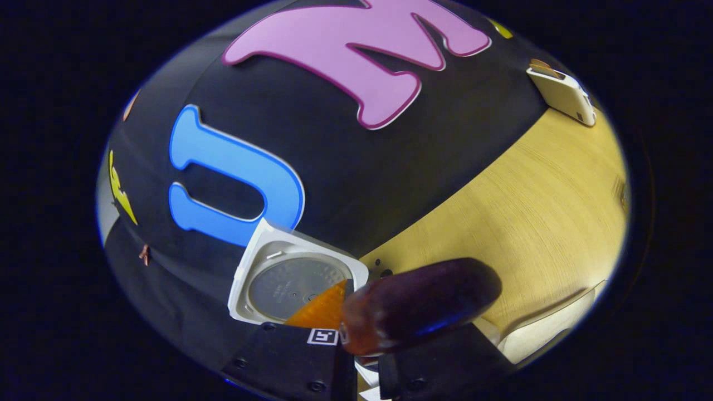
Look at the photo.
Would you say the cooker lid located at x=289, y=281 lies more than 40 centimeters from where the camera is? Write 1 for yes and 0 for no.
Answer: 0
